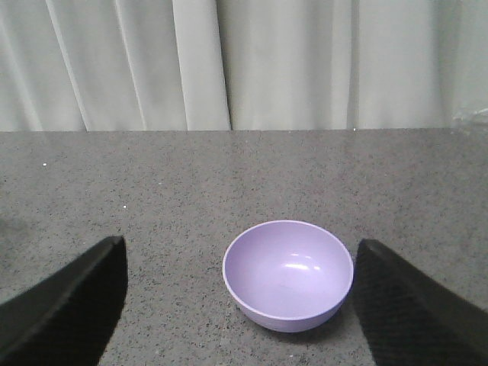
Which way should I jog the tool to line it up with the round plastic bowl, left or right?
Right.
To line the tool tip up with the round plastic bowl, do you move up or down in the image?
Down.
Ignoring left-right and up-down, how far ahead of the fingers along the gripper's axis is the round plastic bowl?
25.9 centimeters.
